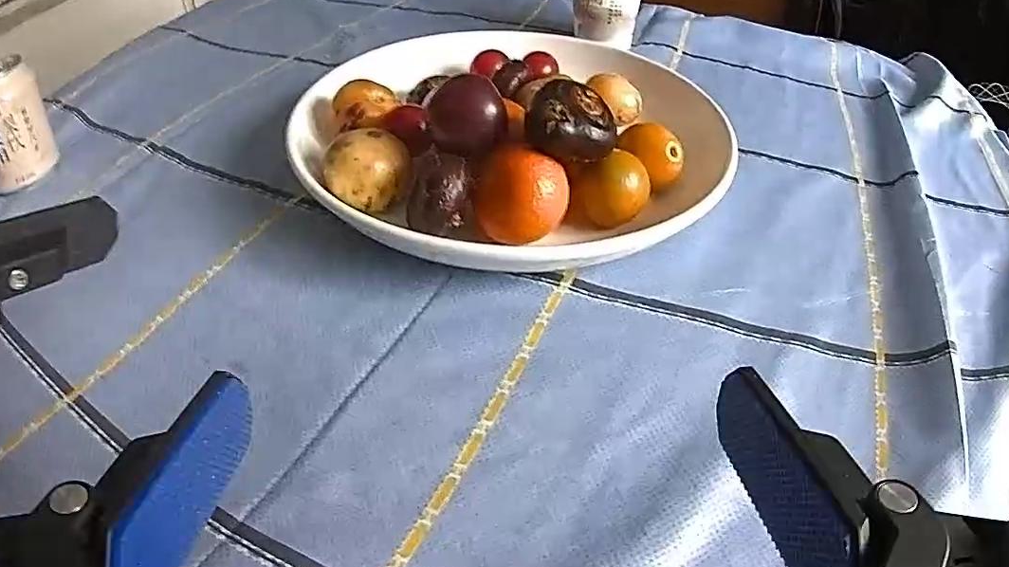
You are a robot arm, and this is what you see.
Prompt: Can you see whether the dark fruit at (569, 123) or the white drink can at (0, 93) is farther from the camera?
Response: white drink can

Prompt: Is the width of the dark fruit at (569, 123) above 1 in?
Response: Yep.

